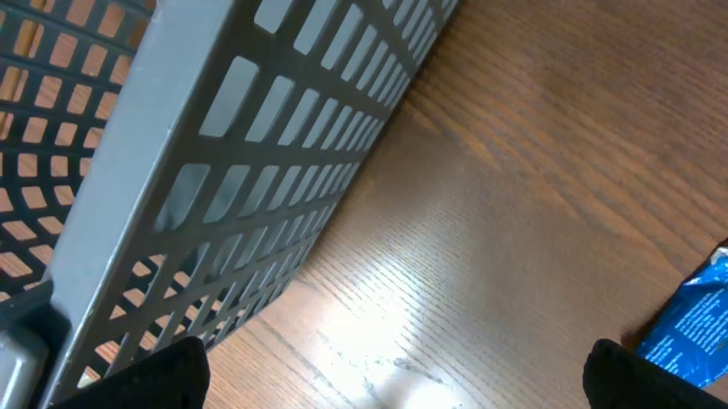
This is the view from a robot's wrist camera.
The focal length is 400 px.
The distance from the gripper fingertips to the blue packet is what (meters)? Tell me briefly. About 0.293m from the blue packet.
